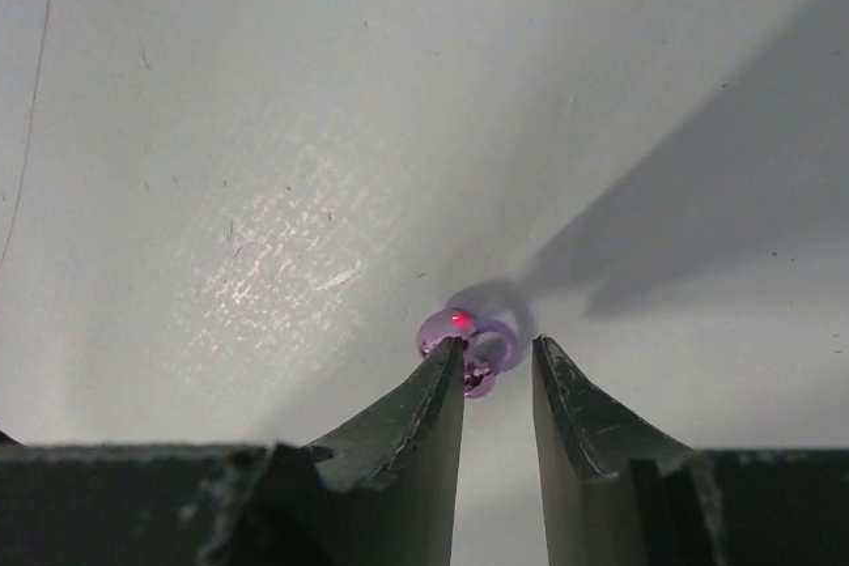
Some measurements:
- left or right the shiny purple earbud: left
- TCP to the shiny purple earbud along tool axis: 1.4 centimeters
